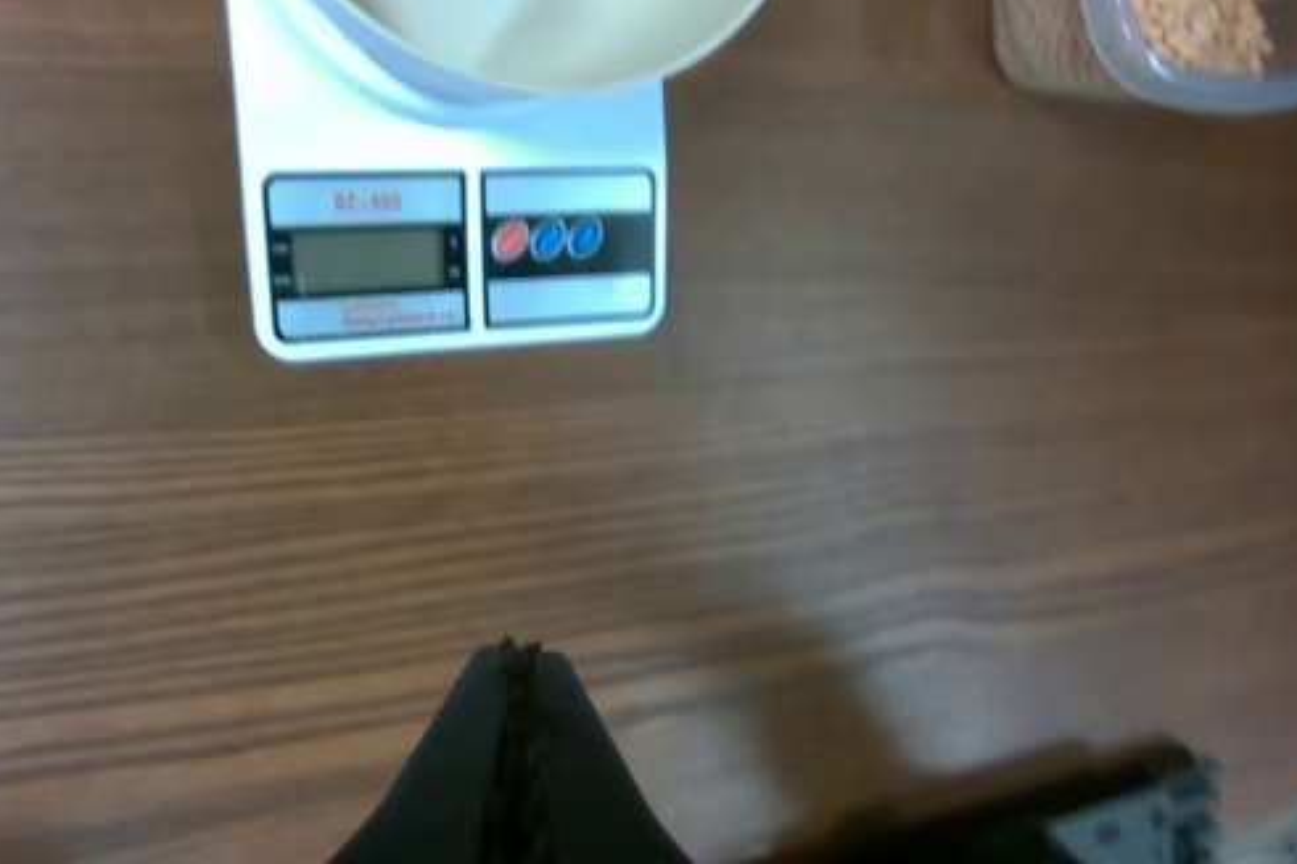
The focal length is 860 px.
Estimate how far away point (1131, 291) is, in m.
0.430
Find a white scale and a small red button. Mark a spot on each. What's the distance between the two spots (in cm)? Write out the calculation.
White scale: pixel (455, 225), depth ≈ 29.8 cm
Small red button: pixel (513, 231), depth ≈ 30.6 cm
Difference in the image plane ≈ 2.0 cm
Depth difference = 30.6 - 29.8 = 0.8 cm
Straight-line distance = √(difference in the image plane² + depth difference²) = √(2.0² + 0.8²) = 2.2 cm
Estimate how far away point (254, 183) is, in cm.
27.5
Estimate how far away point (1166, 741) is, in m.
0.460
